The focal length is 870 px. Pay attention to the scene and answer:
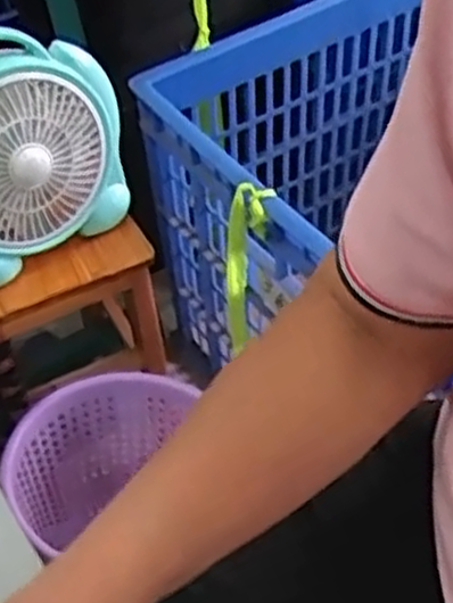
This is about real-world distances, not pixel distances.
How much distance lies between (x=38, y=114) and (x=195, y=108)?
329 mm

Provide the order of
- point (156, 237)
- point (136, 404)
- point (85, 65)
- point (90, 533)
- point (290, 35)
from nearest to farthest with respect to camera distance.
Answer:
point (90, 533) < point (85, 65) < point (136, 404) < point (290, 35) < point (156, 237)

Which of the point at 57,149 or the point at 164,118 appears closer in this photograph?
the point at 57,149

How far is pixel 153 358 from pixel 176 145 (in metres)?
0.272

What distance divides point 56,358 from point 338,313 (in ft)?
3.228

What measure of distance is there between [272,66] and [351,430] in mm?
872

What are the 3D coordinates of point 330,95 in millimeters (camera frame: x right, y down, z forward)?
(145, -294, 1300)

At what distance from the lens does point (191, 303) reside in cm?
130.9

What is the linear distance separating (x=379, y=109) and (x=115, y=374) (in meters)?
0.606

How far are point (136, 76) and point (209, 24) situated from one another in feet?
0.730

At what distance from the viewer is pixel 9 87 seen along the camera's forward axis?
855 millimetres

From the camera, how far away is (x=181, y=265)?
1.277 m

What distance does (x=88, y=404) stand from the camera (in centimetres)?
105.2

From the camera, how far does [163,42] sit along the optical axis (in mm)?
1281

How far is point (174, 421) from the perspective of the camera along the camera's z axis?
105.7cm

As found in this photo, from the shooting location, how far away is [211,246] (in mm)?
1157

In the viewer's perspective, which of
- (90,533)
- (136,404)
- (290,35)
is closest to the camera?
(90,533)

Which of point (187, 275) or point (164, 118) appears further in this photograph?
point (187, 275)

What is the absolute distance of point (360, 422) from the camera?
16.42 inches

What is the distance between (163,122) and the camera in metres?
1.096

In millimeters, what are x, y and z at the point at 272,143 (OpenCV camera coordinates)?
(63, -226, 1290)

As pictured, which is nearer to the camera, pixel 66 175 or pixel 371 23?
pixel 66 175

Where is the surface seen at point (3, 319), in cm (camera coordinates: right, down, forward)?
(-24.1, 1.9, 92.3)
